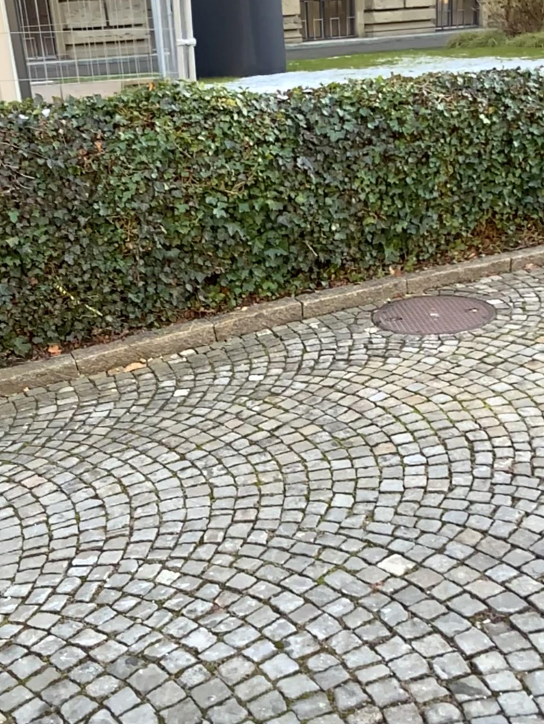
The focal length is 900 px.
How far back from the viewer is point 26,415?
15.5ft

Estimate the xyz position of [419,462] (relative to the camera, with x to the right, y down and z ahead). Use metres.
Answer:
(0.61, 0.42, 3.72)

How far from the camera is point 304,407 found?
14.4ft

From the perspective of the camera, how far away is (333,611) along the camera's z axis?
9.32 ft

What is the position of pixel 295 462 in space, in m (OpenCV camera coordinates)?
(0.10, 0.43, 3.84)

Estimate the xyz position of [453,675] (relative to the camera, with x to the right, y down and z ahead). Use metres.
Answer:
(0.51, 0.88, 2.47)

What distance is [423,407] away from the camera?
13.8 feet

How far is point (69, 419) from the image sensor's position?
4594 millimetres

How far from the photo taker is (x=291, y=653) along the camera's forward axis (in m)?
2.66

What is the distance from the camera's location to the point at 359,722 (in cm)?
234

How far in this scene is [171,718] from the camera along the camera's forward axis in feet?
8.05

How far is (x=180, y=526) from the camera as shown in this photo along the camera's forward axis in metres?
3.46

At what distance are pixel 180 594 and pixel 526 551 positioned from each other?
1184mm
